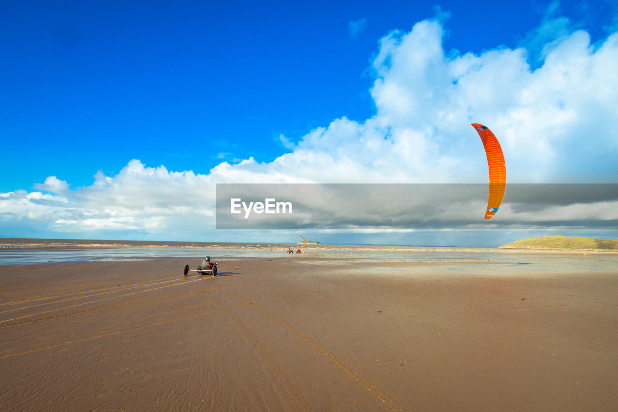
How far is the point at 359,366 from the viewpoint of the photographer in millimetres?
5379

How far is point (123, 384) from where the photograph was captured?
4586 millimetres

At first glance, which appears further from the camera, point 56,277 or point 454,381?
point 56,277

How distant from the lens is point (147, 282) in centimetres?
1538

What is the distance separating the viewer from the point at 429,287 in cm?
1448

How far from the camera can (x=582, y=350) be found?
6223 mm

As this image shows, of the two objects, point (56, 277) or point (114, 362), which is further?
point (56, 277)

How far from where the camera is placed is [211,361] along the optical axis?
219 inches

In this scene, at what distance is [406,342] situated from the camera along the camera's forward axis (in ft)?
21.9

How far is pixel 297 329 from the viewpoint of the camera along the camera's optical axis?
7.63 metres

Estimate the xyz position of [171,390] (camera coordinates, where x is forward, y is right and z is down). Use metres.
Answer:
(4.47, -2.20, 2.93)

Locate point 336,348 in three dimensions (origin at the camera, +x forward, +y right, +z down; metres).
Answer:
(6.27, 0.61, 3.19)

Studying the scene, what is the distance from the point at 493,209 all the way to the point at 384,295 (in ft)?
36.0

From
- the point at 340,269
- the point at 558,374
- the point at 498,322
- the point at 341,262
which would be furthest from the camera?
the point at 341,262

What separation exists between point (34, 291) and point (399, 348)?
15655 mm

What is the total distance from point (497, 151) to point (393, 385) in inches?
749

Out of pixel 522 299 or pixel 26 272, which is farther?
pixel 26 272

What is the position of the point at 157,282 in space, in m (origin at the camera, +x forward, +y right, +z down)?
(15.48, -8.35, 4.23)

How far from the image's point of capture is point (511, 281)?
1684 cm

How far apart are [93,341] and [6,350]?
1531 millimetres

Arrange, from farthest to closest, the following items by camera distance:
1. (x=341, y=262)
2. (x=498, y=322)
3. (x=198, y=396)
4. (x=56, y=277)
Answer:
1. (x=341, y=262)
2. (x=56, y=277)
3. (x=498, y=322)
4. (x=198, y=396)

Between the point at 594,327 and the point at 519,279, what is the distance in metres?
11.5

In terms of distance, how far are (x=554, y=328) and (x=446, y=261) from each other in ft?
93.2
